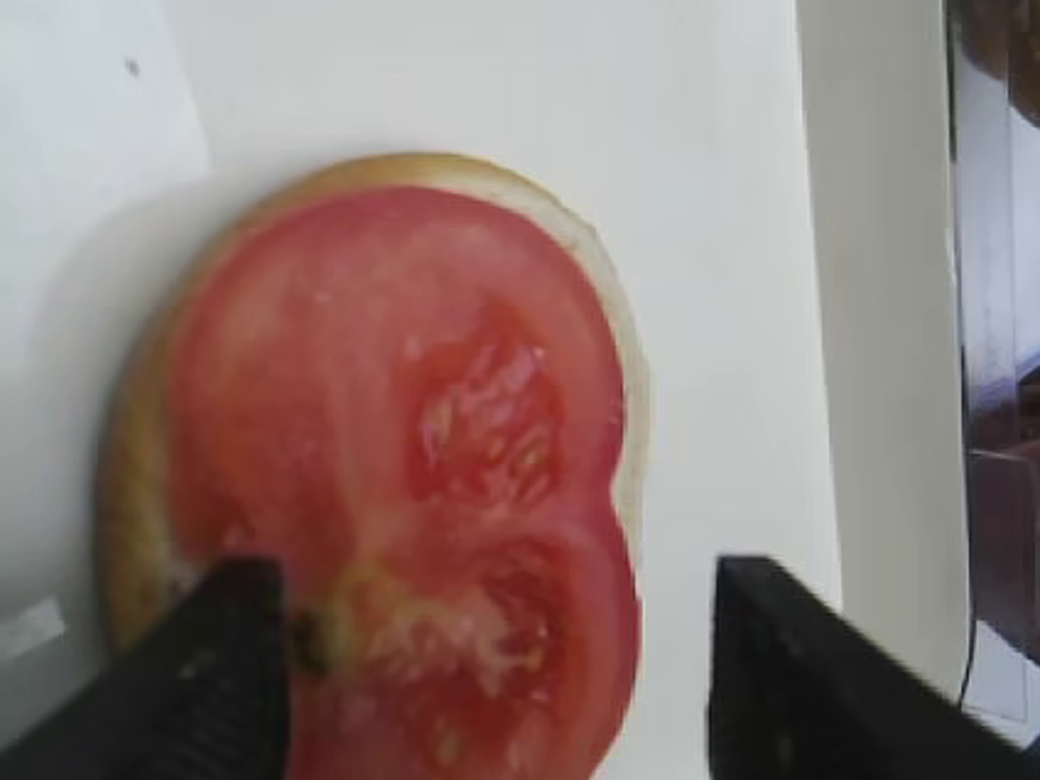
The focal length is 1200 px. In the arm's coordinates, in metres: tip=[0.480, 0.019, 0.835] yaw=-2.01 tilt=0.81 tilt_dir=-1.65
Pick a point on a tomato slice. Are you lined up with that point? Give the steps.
Tomato slice: at (405, 535)
Where the gripper would land if lowered straight down: (362, 596)
Offset right in the picture ≈ 0.006 m
Offset up in the picture ≈ 0.006 m
Picture right, in the arm's axes = (cos(yaw), sin(yaw)) = (cos(-2.01), sin(-2.01)) = (-0.425, -0.905)
Picture up, in the arm's axes = (-sin(yaw), cos(yaw)) = (0.905, -0.425)
Move = offset right × picture right + offset up × picture up = 0.006 × (-0.425, -0.905) + 0.006 × (0.905, -0.425) = (0.003, -0.008) m
Target = tip + move = (0.480, 0.019) + (0.003, -0.008) = (0.483, 0.011) m
Distance to move = √(0.003² + (-0.008)²) = 0.009 m
Lined up (within 0.02 m)? 0.009 < 0.02, so yes
